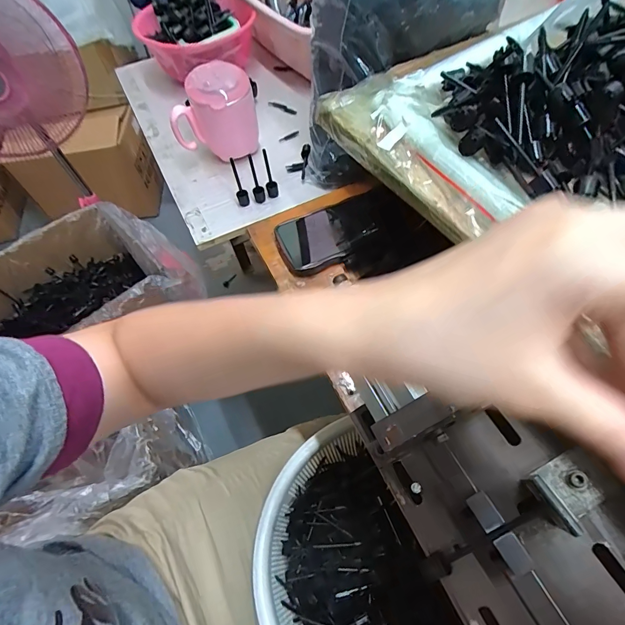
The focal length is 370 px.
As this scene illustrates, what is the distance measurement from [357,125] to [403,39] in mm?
133

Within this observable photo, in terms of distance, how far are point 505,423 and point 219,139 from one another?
494mm

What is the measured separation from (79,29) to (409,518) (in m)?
1.598

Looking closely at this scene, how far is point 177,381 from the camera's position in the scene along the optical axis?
223 millimetres

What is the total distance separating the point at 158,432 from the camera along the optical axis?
2.234 feet

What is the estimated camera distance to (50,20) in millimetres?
754

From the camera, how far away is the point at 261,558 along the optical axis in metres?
0.423

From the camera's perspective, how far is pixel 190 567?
1.224 feet

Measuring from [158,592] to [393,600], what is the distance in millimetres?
249

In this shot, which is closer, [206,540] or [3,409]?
[3,409]

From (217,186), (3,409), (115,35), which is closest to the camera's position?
(3,409)

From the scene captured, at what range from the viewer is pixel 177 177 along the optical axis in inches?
21.66

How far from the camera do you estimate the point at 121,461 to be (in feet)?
2.044

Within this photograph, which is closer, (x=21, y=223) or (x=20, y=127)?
(x=20, y=127)

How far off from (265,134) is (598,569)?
607 mm

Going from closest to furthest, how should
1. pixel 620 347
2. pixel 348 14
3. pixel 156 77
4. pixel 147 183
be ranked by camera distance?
pixel 620 347 → pixel 348 14 → pixel 156 77 → pixel 147 183

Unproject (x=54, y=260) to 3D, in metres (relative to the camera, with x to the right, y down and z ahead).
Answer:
(-0.643, -0.124, 0.973)

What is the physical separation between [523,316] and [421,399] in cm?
13.5

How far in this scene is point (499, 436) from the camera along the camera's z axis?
26.5 centimetres

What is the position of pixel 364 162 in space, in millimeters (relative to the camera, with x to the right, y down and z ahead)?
(45, -125, 327)

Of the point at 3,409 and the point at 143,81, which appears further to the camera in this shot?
the point at 143,81

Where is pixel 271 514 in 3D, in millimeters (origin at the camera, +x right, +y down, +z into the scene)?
(-52, 256, 451)

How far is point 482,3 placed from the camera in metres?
0.380
